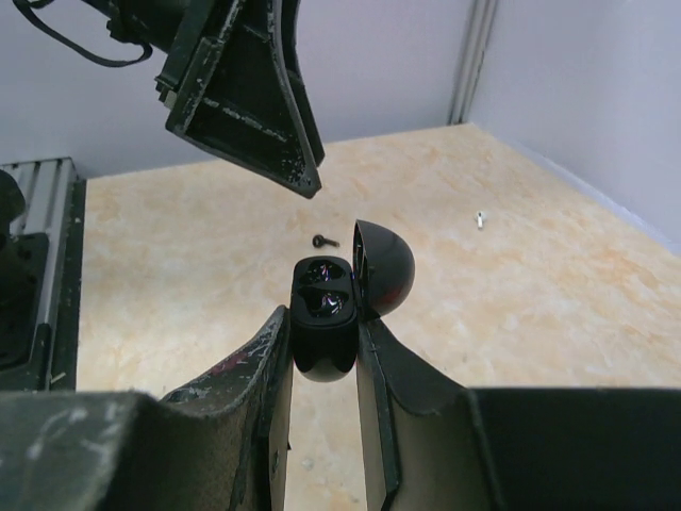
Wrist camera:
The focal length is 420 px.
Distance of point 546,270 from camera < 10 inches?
Nope
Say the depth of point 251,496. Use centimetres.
Approximately 6.9 centimetres
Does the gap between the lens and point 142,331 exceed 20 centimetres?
Yep
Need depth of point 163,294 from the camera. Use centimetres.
Approximately 44.5 centimetres
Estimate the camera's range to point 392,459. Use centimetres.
Approximately 6.4 centimetres
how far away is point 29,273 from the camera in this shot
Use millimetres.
Approximately 444 millimetres
